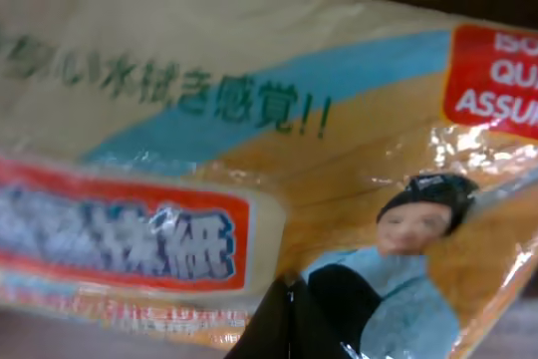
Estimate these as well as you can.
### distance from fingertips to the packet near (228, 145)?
47 mm

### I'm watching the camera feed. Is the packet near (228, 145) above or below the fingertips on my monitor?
above

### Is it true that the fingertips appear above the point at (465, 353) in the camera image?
yes

